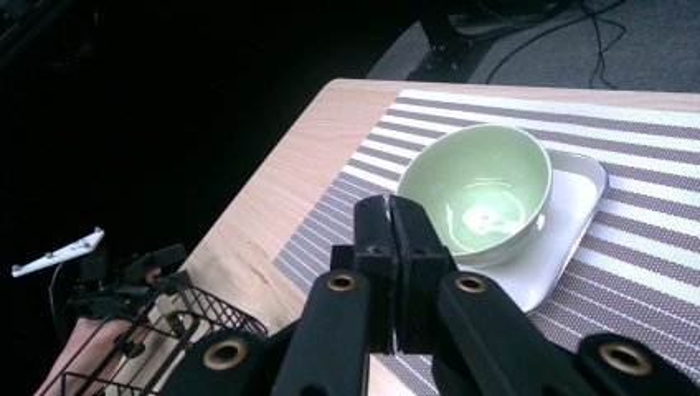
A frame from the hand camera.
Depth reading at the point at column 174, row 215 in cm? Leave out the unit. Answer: 114.9
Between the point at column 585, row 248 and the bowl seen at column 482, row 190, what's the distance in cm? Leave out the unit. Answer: 9.2
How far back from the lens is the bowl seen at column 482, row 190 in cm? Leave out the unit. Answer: 32.7
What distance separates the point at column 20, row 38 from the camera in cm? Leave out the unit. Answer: 80.4
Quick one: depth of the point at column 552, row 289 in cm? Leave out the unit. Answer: 25.4
